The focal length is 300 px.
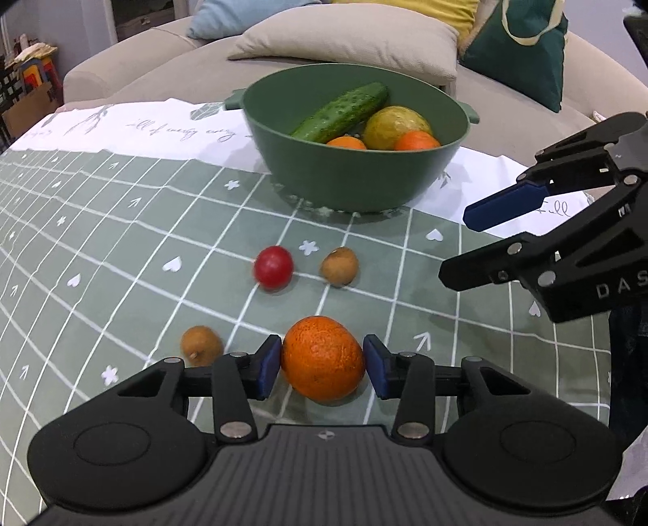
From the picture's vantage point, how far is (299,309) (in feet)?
0.649

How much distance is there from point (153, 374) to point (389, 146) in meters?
0.254

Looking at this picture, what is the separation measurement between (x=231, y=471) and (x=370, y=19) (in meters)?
0.664

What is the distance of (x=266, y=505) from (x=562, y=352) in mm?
244

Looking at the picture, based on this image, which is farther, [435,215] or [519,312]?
[435,215]

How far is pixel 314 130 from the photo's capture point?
25.4 centimetres

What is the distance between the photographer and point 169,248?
223 mm

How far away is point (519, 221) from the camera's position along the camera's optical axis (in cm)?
25.9

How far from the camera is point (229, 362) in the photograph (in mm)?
101

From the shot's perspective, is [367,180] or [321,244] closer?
[367,180]

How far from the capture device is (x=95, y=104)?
0.469 metres

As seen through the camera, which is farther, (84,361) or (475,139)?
(475,139)

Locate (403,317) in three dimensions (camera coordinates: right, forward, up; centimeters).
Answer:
(5.3, 19.8, -3.2)

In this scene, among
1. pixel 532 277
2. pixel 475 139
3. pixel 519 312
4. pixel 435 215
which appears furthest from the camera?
pixel 475 139

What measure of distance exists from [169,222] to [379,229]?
0.182 m

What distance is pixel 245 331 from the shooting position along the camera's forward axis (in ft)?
0.612

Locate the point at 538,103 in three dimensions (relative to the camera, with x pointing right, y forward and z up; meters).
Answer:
(0.482, 0.476, 0.378)

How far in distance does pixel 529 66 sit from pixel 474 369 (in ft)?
2.287

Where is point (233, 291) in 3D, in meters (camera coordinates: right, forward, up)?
(-0.064, 0.203, -0.014)

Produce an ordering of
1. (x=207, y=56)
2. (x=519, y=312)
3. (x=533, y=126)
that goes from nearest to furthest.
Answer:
(x=519, y=312)
(x=533, y=126)
(x=207, y=56)

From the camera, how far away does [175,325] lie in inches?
7.29

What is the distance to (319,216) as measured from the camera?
0.248 metres

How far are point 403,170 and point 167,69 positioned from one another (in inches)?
27.20
